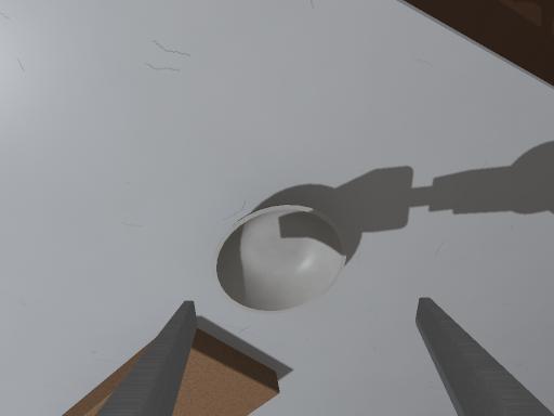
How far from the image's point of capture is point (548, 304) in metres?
0.326

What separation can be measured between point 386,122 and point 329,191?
0.055 meters

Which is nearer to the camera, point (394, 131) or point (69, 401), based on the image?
point (394, 131)

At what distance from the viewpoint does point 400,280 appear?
10.63 inches

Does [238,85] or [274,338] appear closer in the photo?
[238,85]

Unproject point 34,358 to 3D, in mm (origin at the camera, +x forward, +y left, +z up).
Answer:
(241, 180, -111)

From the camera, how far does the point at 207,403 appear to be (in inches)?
10.65

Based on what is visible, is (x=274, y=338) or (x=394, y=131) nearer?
(x=394, y=131)

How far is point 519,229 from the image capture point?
0.870 ft

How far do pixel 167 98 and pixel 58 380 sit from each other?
9.50 inches

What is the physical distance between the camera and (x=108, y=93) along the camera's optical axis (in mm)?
164

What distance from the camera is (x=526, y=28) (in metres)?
1.018

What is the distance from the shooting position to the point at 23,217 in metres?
0.188

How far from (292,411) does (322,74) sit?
32.6 cm

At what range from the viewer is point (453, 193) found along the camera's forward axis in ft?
0.771

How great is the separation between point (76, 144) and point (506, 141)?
0.267m

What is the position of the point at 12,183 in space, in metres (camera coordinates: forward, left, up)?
(0.178, 0.144, 0.013)
